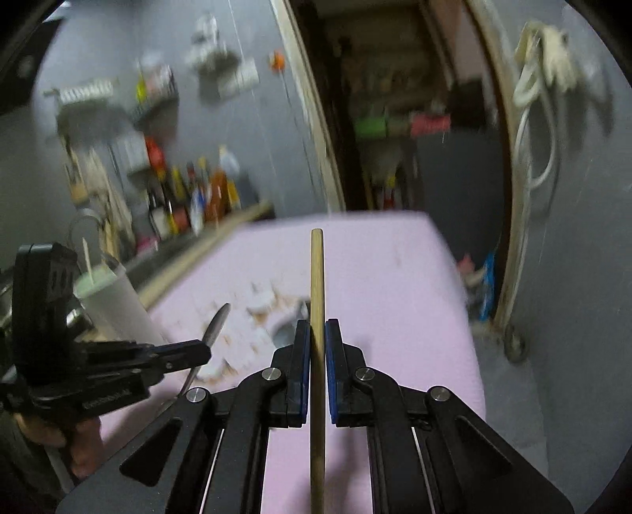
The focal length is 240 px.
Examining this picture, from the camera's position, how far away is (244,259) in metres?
0.454

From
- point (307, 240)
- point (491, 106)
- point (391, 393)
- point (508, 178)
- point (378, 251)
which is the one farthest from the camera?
point (491, 106)

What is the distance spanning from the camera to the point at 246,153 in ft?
2.678

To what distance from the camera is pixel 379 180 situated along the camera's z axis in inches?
75.25

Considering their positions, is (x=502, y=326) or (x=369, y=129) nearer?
(x=502, y=326)

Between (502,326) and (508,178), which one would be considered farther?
(502,326)

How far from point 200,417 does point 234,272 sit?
376 mm

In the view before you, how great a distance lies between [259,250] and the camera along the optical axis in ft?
1.557

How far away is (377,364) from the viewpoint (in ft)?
0.618

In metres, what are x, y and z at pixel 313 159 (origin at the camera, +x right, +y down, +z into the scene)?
(0.002, -0.357, 0.779)

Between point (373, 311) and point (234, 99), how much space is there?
0.876 m

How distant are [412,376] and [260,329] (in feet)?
0.570

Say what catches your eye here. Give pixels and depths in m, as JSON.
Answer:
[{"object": "cup", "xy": [115, 301], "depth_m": 0.189}, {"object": "wooden chopstick", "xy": [316, 273], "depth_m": 0.139}]

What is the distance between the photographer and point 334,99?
132.9cm

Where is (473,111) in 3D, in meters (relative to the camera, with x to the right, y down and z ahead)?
(0.829, -0.791, 0.866)

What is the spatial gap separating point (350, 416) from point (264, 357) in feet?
0.594

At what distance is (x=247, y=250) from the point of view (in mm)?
491

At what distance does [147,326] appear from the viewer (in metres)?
0.227
